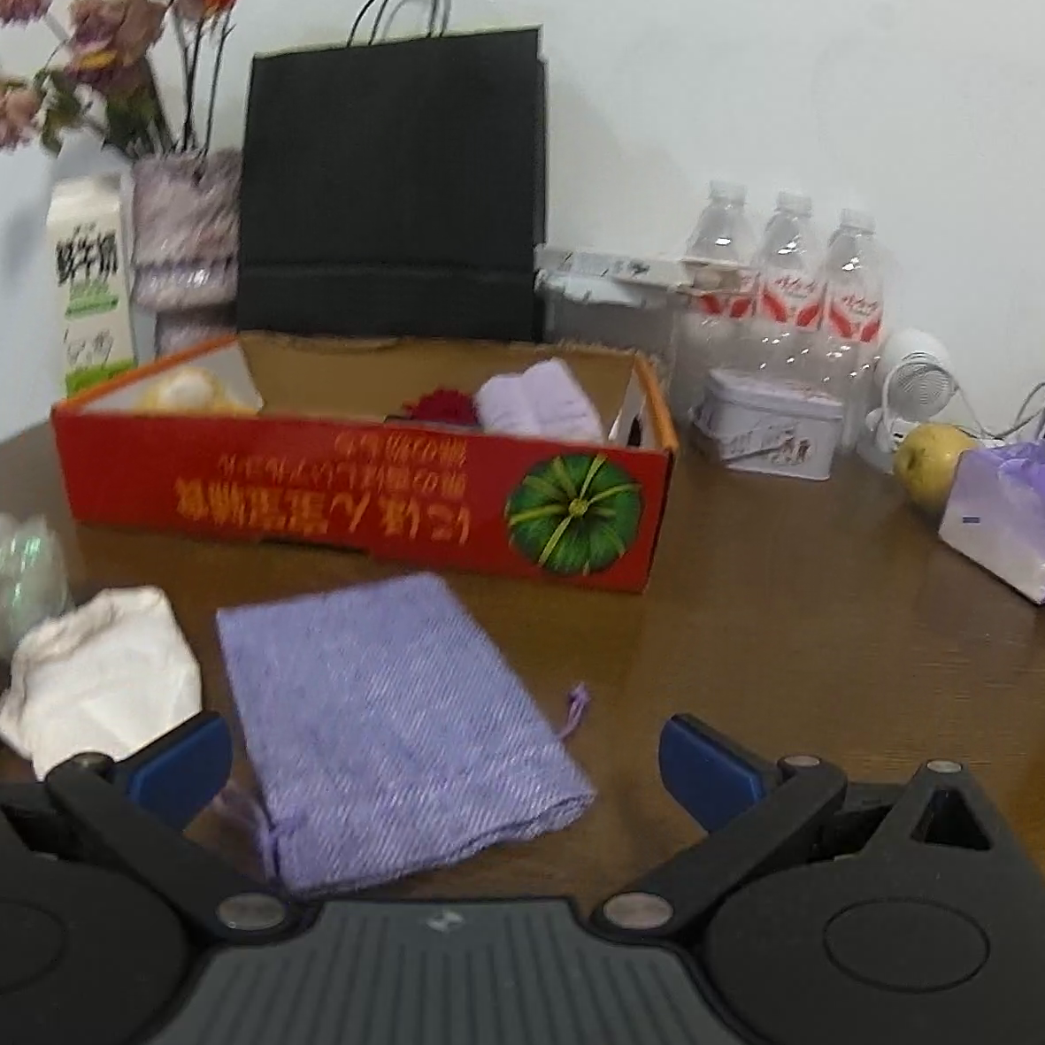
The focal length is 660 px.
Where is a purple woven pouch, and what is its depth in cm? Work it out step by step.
Position in the image: (399, 749)
Edge pixels: (251, 757), (531, 700)
Apparent size = √((531 - 251)² + (757 - 700)²) = 286 px
True size ≈ 9.3 cm
Depth = focal length · true size / apparent size = 660 · 9.3 / 286 = 21.5 cm
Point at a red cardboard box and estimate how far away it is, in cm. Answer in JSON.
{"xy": [315, 470], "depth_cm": 29.8}
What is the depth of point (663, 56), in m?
0.432
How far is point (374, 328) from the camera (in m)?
0.502
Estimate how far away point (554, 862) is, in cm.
16.9
